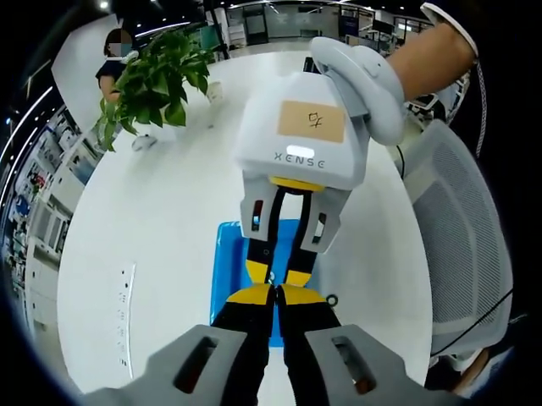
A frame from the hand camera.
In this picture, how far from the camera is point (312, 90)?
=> Roughly 6.2 centimeters.
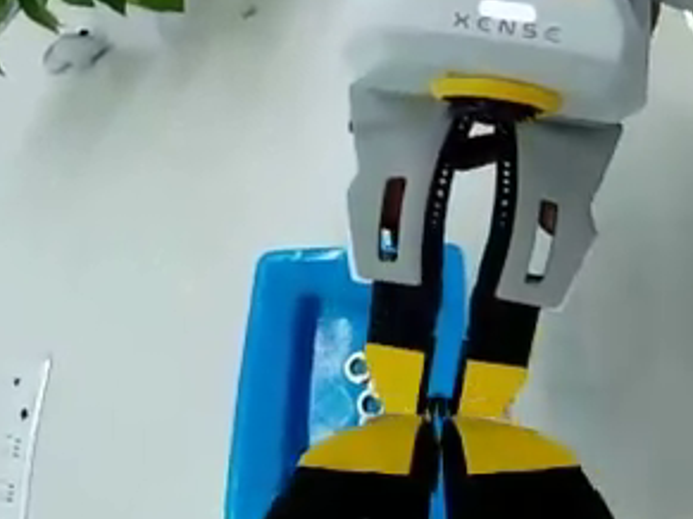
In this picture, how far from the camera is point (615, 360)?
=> Roughly 26.6 centimeters.
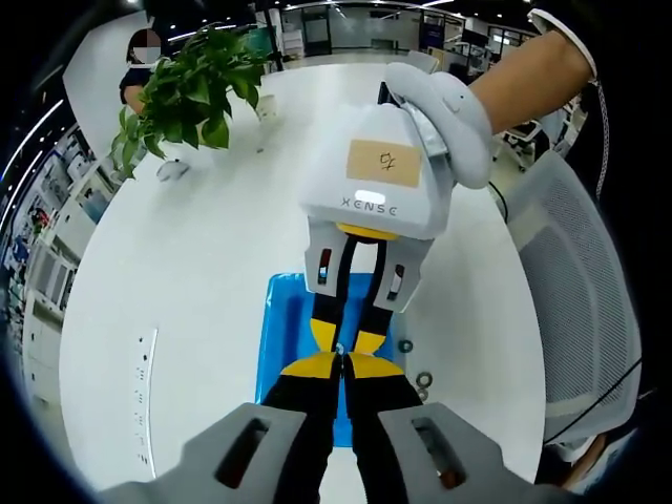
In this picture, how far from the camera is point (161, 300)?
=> Roughly 27.0 centimeters.
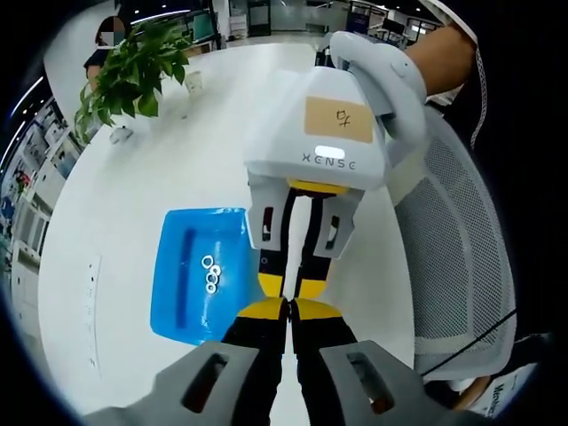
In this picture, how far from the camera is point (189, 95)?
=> Roughly 52.0 centimeters.
